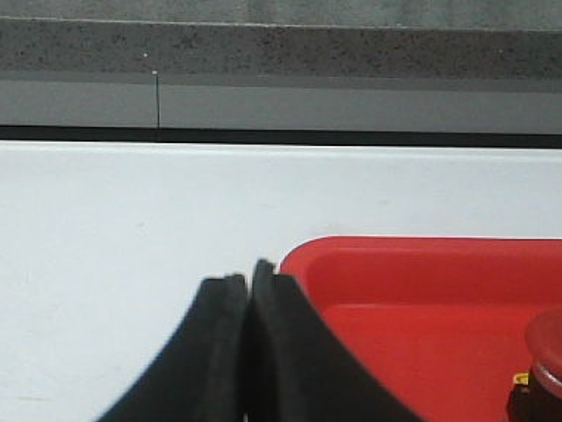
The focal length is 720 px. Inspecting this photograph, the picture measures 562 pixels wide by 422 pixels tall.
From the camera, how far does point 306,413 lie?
78 millimetres

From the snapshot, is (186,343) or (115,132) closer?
(186,343)

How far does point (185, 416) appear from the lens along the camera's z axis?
3.09 inches

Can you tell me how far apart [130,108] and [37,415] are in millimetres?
279

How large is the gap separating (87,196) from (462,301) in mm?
248

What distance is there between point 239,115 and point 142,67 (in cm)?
8.5

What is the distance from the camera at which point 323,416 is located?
3.07 inches

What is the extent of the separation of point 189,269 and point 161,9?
21.6cm

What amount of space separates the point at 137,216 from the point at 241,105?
0.134 m

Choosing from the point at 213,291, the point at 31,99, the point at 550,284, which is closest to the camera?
the point at 213,291

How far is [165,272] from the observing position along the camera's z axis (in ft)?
1.370

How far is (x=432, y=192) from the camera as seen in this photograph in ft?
1.682

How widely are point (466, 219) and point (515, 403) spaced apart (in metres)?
0.204

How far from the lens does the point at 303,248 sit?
0.390 meters

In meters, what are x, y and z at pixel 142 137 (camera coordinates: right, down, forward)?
(-0.109, -0.057, 0.564)

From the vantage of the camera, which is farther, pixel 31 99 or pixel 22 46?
pixel 31 99

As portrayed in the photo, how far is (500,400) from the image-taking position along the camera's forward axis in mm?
347

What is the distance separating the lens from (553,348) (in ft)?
0.863

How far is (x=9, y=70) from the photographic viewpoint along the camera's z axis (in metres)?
0.516

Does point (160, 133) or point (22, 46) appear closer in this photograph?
point (22, 46)

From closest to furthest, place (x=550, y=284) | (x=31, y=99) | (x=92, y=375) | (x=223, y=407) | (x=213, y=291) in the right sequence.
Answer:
(x=223, y=407), (x=213, y=291), (x=92, y=375), (x=550, y=284), (x=31, y=99)

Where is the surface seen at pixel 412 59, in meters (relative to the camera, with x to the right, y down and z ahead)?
(0.095, -0.110, 0.524)

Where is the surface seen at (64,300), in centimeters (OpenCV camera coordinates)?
(-11.7, 4.8, 39.2)
